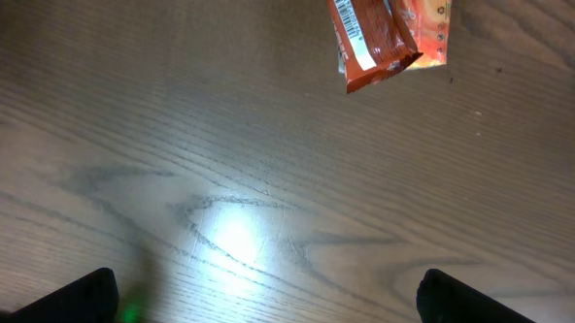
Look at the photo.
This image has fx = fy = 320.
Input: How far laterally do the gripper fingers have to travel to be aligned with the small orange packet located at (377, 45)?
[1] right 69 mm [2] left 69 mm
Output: 1
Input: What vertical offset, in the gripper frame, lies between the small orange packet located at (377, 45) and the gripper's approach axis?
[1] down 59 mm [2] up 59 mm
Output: 2
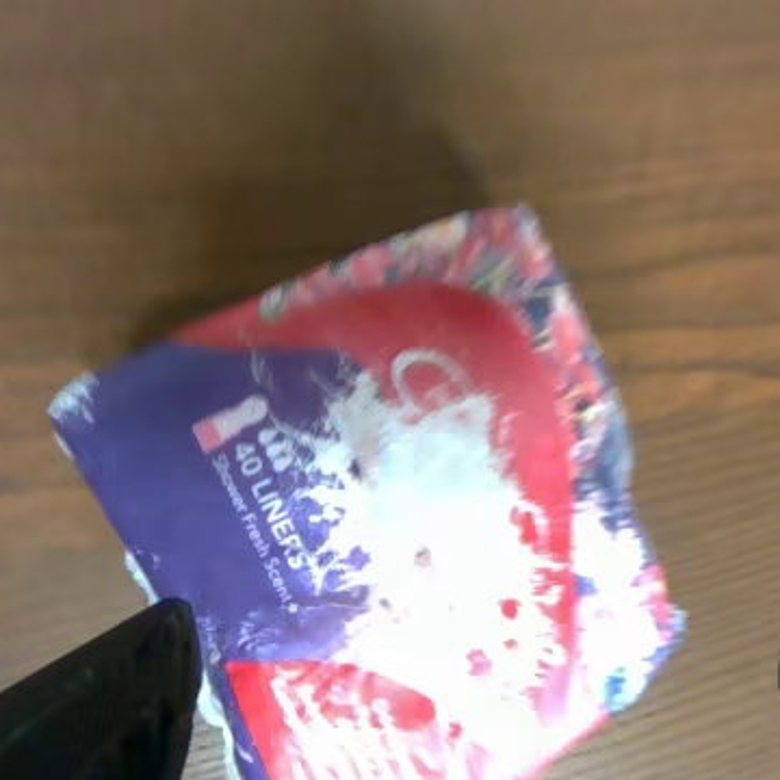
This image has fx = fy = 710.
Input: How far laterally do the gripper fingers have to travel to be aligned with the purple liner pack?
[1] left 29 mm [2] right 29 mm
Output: 1
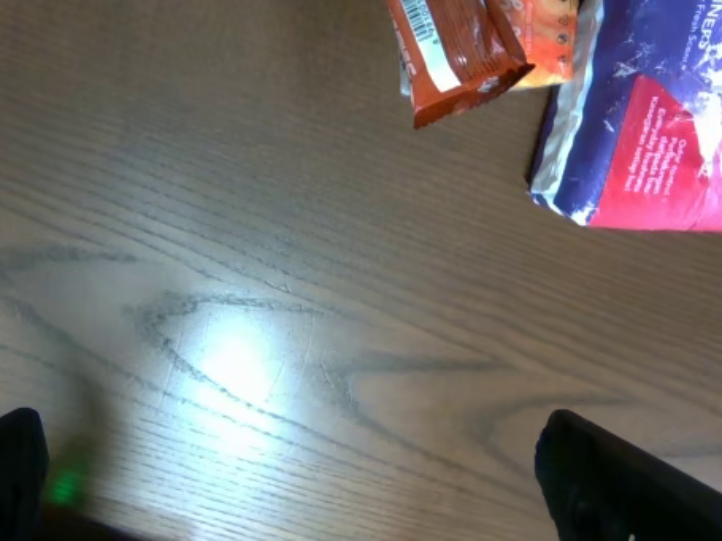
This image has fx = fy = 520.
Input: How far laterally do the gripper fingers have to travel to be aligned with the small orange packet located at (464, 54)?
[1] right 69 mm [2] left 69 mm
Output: 1
